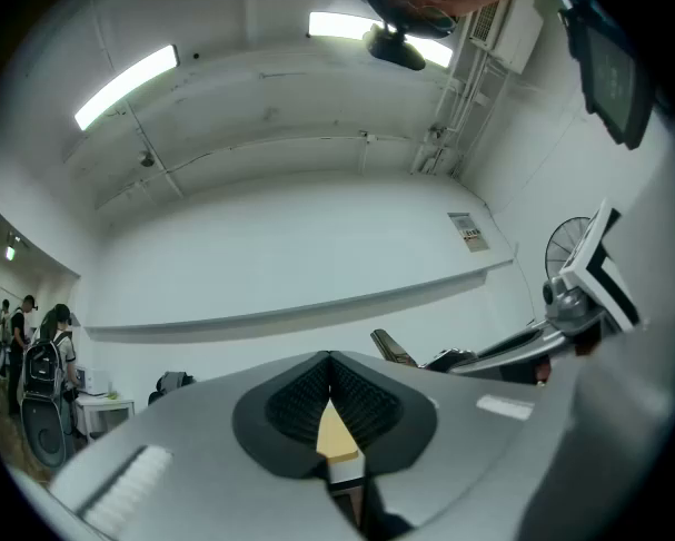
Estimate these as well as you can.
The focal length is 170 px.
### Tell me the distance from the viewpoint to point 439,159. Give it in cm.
The depth is 205.0 centimeters.

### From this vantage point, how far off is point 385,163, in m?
Point 385,163 sits about 2.062 meters away.

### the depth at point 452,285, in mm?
Estimated at 1556 millimeters.

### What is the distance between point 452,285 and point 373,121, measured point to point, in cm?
Best guess: 205.8 centimeters.

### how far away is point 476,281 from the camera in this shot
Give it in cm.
I'd say 162.0 centimeters.

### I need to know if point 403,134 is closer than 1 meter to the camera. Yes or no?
no

